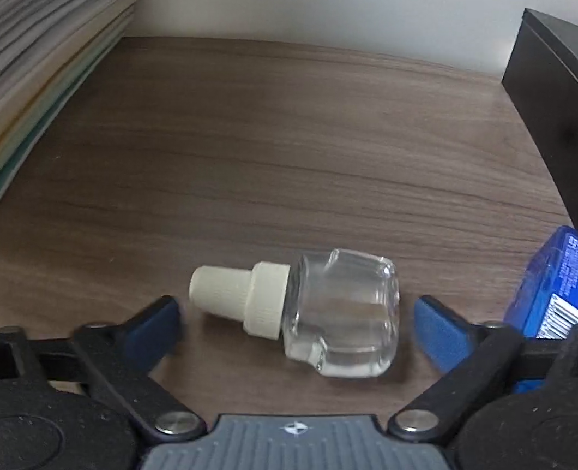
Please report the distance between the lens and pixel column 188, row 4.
31.8 centimetres
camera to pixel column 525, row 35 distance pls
25.7 centimetres
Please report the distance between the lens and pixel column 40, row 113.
22.3 centimetres
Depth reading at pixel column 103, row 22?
26.3 centimetres
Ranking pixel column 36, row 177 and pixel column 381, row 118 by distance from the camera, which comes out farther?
Pixel column 381, row 118
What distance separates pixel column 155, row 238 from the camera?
18.7 centimetres
